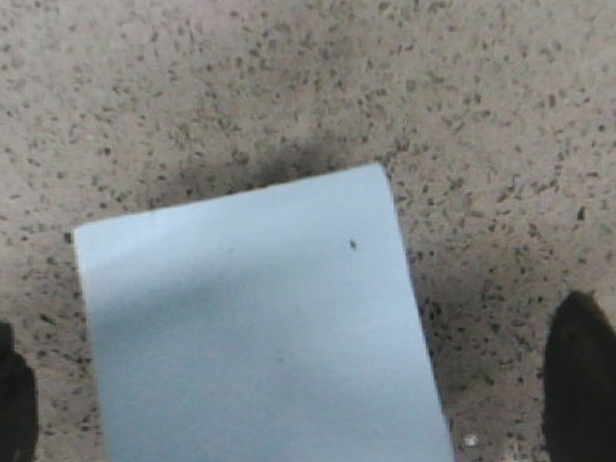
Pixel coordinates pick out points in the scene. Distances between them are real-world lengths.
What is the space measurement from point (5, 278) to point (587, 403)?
0.496ft

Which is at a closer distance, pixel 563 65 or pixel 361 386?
pixel 361 386

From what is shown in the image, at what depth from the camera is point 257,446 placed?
0.125 metres

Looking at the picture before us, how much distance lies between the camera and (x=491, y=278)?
0.621ft

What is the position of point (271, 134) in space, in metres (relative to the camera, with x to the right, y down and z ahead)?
(-0.010, -0.026, 0.195)

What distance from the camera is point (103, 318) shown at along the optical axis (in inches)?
5.03

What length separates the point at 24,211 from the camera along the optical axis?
7.57 inches

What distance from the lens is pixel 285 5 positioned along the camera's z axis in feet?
0.658

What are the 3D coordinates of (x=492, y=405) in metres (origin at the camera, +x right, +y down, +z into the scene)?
(0.047, 0.044, 0.185)

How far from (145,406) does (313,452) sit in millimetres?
30

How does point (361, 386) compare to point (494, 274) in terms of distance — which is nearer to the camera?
point (361, 386)

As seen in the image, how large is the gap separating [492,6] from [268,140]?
7.3 cm

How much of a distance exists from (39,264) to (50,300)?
10 millimetres

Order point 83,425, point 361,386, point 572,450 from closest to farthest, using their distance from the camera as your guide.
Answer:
1. point 572,450
2. point 361,386
3. point 83,425

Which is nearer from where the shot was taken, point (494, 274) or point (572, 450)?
point (572, 450)

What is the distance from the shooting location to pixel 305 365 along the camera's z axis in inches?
4.99

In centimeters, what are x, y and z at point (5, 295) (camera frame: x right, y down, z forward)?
(-7.9, 1.7, 18.9)

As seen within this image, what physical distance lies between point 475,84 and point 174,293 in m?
0.110

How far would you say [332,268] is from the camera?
0.130 meters

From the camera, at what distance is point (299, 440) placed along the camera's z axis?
125 mm

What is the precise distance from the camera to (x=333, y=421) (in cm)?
12.5

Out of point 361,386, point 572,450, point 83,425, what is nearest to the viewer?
point 572,450
